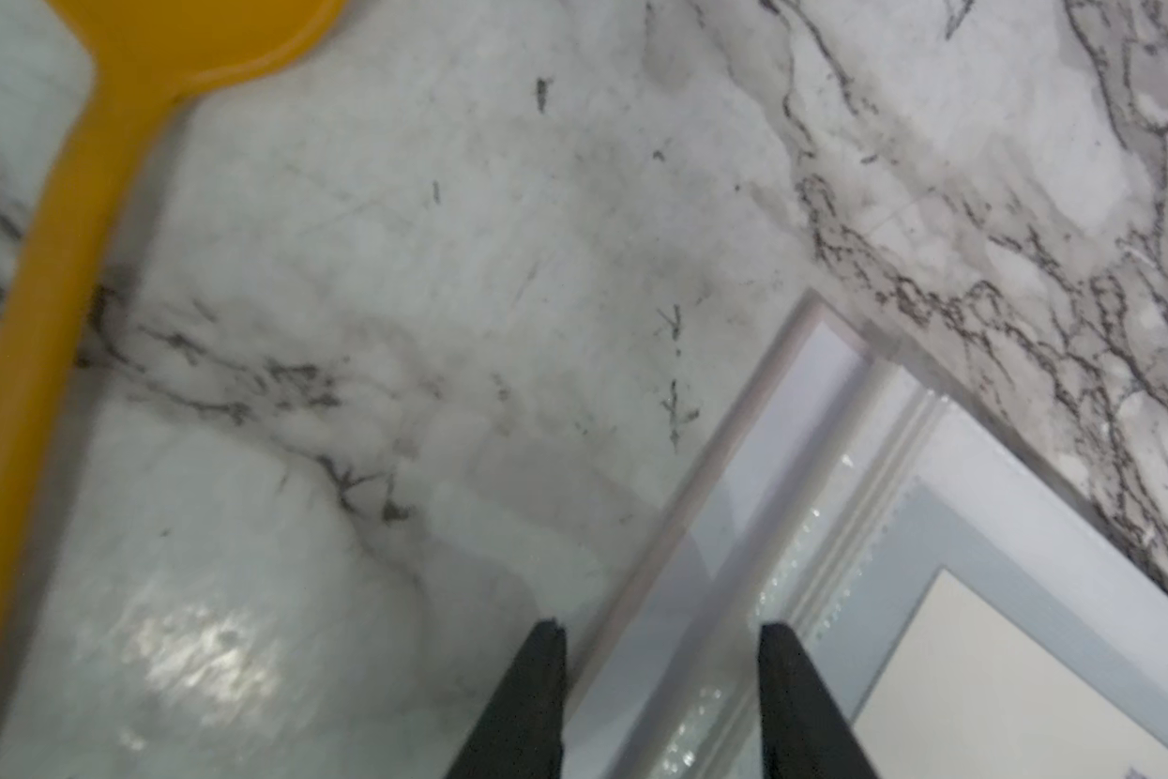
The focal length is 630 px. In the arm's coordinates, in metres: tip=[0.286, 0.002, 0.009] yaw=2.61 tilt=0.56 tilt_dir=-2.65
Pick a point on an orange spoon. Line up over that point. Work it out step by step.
Orange spoon: at (69, 232)
Spot straight below the gripper: (653, 654)
Offset right in the picture ~ -0.070 m
Offset up in the picture ~ 0.058 m
Picture right, in the arm's axes = (cos(yaw), sin(yaw)) = (cos(2.61), sin(2.61)) = (-0.862, 0.507)
Picture up, in the arm's axes = (-sin(yaw), cos(yaw)) = (-0.507, -0.862)
Move = offset right * picture right + offset up * picture up = -0.070 * (-0.862, 0.507) + 0.058 * (-0.507, -0.862) = (0.031, -0.085) m
Goal = tip + move = (0.286, 0.002) + (0.031, -0.085) = (0.317, -0.083) m
Distance to move = sqrt(0.031**2 + (-0.085)**2) = 0.090 m
Lined up to begin with (within 0.02 m)? 0.090 >= 0.02, so no
